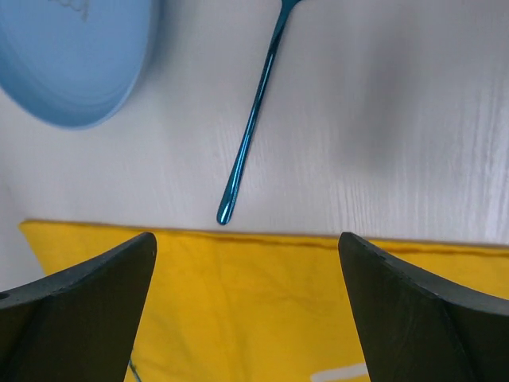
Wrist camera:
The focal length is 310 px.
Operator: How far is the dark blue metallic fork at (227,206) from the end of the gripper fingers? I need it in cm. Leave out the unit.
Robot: 8.8
